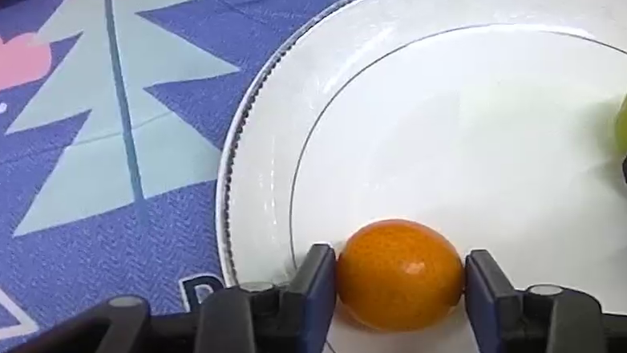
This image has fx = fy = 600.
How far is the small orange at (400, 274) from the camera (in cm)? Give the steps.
Physical size ≈ 2.8 cm
Edge pixels: (400, 219), (400, 332)
Size in pixels = 332 − 219 = 113 px
Distance = focal length × physical size / size in pixels = 600 × 2.8 / 113 = 14.9 cm
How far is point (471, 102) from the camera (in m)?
0.213
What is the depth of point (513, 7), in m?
0.230
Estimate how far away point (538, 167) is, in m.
0.198
